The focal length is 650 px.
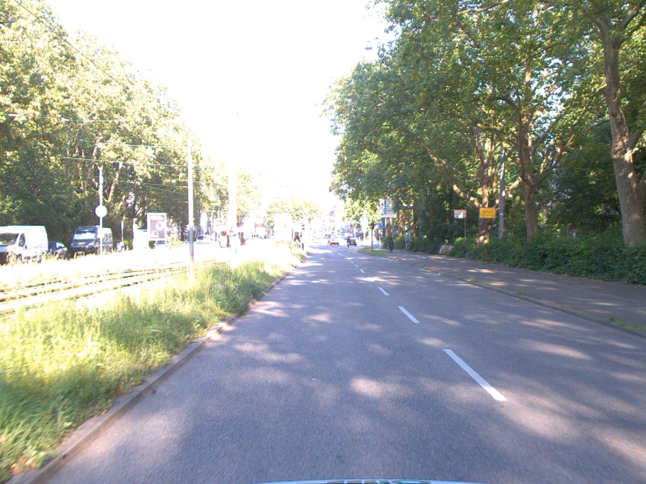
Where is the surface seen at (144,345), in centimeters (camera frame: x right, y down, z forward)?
(-195, 108, 722)

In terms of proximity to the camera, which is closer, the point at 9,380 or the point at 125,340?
the point at 9,380

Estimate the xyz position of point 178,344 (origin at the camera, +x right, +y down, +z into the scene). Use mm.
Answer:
(-1843, 1249, 8386)

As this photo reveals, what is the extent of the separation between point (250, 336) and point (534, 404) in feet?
16.7

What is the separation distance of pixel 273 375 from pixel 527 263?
26167 mm

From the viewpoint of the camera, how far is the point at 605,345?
387 inches

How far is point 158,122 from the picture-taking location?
226ft

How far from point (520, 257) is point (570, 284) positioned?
11880mm

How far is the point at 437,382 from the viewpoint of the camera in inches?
273

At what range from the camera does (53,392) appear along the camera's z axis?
522cm

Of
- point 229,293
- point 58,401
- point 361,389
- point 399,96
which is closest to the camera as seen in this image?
point 58,401

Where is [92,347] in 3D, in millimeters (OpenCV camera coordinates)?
(-2182, 948, 6247)

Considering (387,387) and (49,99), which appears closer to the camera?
(387,387)

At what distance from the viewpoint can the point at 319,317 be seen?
504 inches

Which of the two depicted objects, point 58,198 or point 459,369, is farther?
point 58,198

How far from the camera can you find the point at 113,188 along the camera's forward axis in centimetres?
7896

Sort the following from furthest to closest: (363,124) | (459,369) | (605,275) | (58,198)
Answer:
(58,198), (363,124), (605,275), (459,369)

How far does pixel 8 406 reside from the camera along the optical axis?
4319 millimetres

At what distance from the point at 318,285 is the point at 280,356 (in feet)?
41.9

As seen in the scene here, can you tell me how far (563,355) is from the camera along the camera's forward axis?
8749mm

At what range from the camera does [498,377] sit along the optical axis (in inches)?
286

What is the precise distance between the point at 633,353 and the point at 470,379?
328 centimetres

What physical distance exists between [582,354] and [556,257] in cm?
2036
